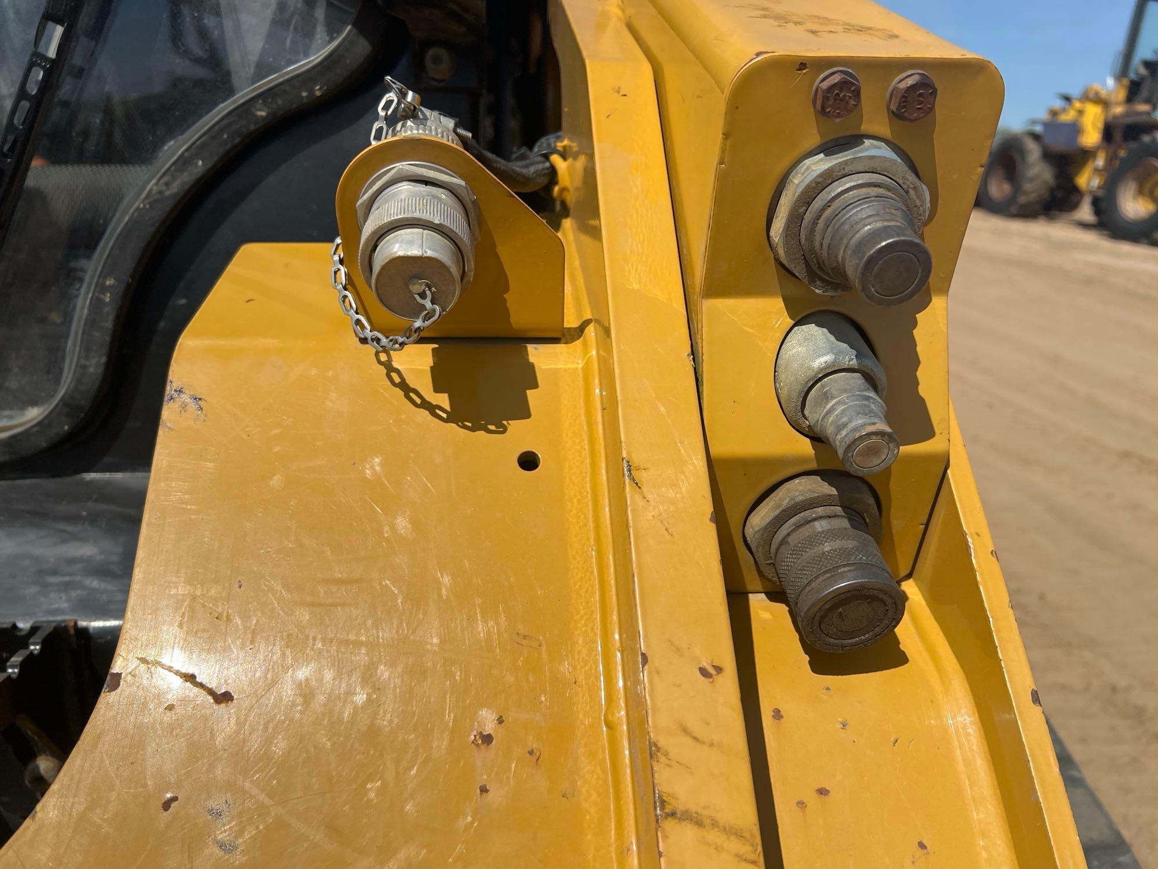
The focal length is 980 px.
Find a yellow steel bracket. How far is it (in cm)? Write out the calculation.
Pixel: (499, 249)
Opposite edges: (351, 163), (561, 321)
Apparent size = sqrt((561 - 351)^2 + (321 - 163)^2) = 263 px
True size ≈ 12.0 cm
Depth = focal length * true size / apparent size = 980 * 12.0 / 263 = 44.7 cm
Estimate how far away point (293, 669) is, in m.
0.378
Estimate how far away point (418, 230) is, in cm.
38.8
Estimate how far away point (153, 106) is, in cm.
54.8
